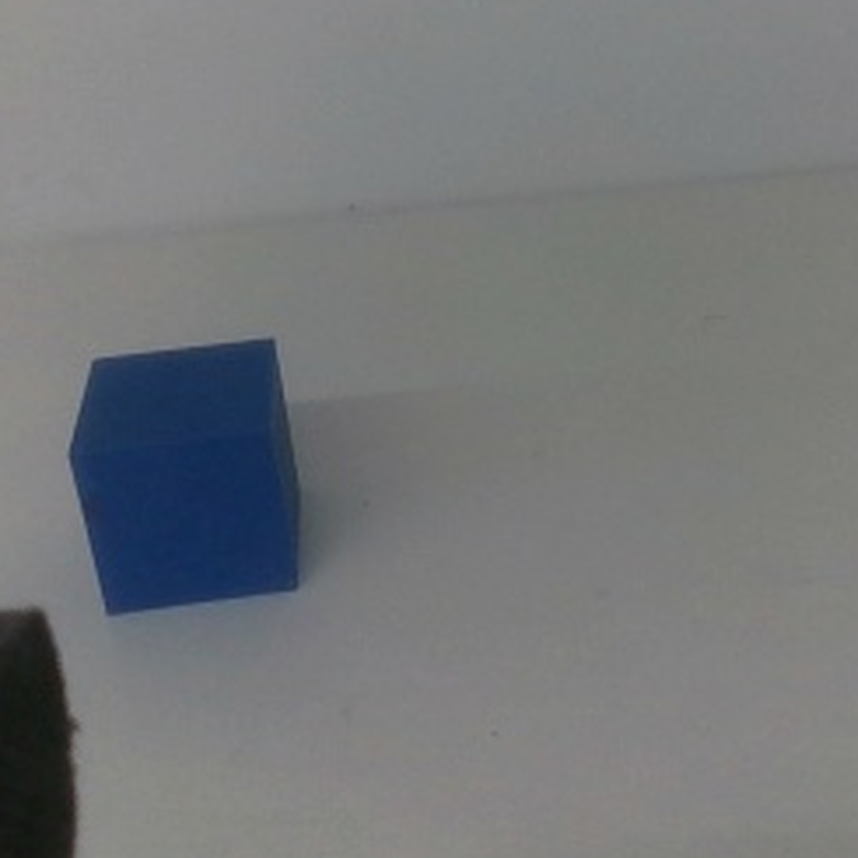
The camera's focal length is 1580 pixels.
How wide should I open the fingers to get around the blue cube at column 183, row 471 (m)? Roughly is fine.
0.05 meters
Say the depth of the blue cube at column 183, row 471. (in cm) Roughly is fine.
40 centimeters
